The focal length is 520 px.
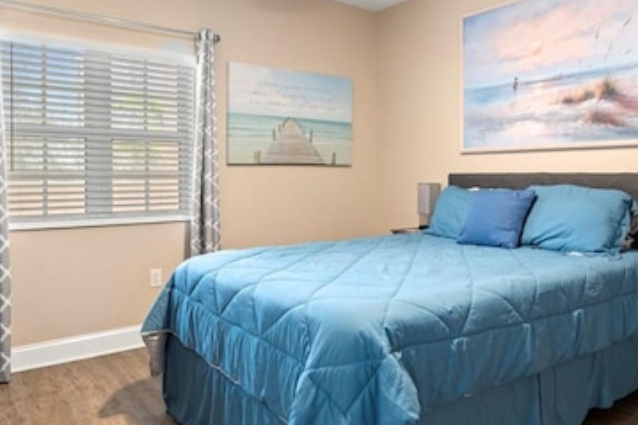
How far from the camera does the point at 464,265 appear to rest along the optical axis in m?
2.36

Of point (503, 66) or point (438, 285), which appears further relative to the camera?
point (503, 66)

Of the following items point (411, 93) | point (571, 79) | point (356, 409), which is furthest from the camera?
point (411, 93)

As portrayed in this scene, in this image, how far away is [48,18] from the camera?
11.4ft

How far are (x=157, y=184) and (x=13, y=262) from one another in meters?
0.97

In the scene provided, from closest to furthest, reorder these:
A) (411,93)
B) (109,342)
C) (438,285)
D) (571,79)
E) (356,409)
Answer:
(356,409) < (438,285) < (571,79) < (109,342) < (411,93)

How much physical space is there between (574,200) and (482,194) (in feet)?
1.98

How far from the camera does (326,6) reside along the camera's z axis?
457cm

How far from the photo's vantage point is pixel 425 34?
4.34m

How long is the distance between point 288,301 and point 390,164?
321 cm

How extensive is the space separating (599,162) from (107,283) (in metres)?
3.36

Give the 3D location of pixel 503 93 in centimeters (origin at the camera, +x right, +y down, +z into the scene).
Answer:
(139, -89, 364)

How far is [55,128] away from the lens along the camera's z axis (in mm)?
3557

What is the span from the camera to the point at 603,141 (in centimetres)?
303

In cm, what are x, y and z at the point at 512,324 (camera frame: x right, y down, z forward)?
(72, 41, 183)

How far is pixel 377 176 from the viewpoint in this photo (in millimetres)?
4978

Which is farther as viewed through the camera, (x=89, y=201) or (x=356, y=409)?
(x=89, y=201)

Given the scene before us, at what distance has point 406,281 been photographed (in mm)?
1992

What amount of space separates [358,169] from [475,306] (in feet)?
10.5

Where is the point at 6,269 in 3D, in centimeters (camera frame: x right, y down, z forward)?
(-176, 31, 329)

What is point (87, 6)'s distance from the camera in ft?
11.7

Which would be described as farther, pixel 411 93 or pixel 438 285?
pixel 411 93

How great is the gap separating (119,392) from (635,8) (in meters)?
3.70
